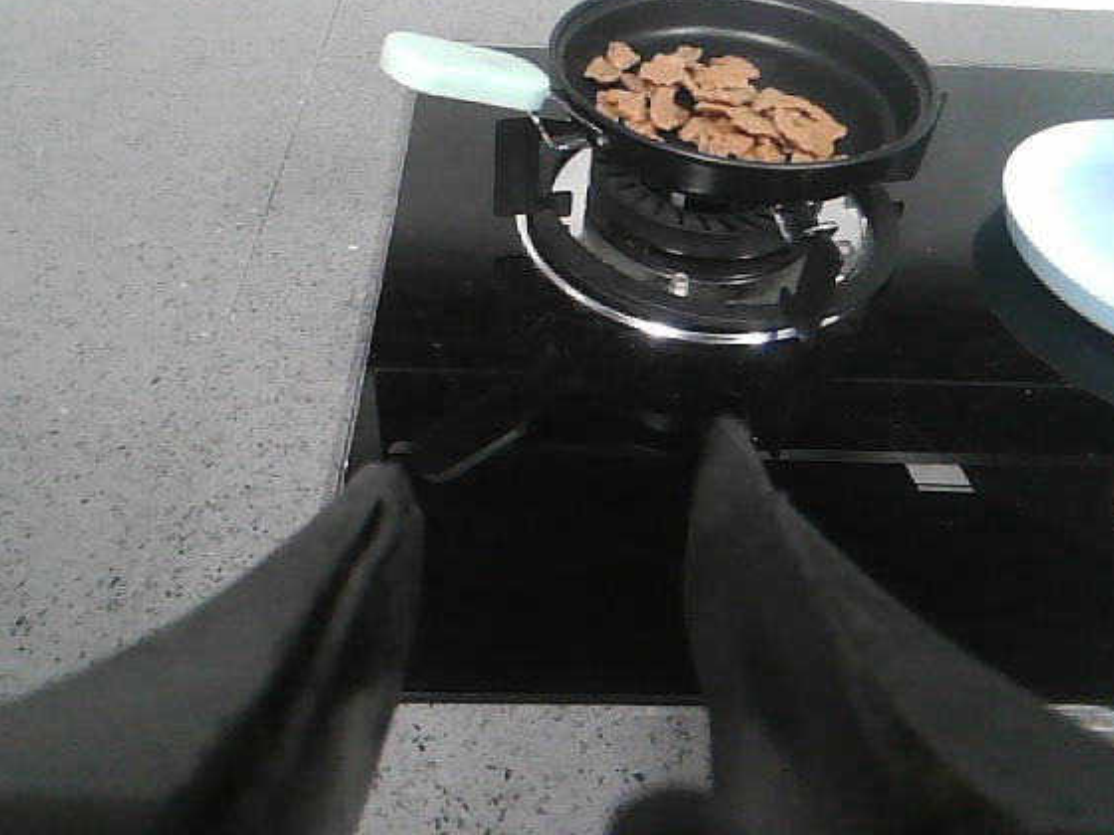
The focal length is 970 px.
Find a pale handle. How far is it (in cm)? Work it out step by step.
Position in the image: (440, 68)
Edges: (383, 55), (548, 90)
Size in pixels = sqrt((548 - 383)^2 + (90 - 55)^2) = 169 px
Real size: about 6.1 cm
Depth = focal length * real size / size in pixels = 970 * 6.1 / 169 = 35.0 cm
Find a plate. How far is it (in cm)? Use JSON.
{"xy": [1103, 193], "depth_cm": 51.2}
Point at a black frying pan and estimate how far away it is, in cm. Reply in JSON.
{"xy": [816, 48], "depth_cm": 46.2}
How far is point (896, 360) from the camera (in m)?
0.42
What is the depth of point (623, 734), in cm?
29.3
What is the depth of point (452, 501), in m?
0.35
